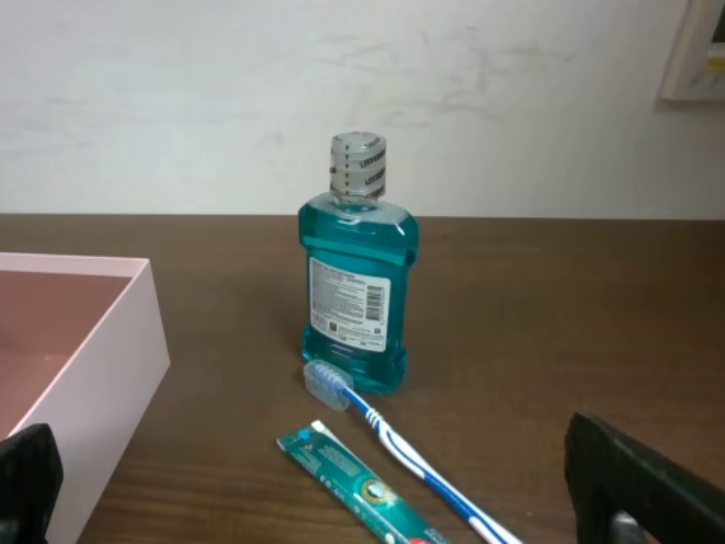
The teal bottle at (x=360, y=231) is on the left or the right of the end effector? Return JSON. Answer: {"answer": "right"}
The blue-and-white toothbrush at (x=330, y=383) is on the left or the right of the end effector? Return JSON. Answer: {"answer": "right"}
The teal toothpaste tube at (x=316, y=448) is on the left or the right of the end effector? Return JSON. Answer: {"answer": "right"}
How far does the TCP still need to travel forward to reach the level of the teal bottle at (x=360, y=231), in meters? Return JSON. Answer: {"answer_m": 0.201}
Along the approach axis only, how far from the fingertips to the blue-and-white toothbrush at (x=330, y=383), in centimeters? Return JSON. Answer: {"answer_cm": 19.7}
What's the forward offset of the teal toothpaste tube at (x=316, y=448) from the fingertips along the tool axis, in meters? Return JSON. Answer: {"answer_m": 0.152}
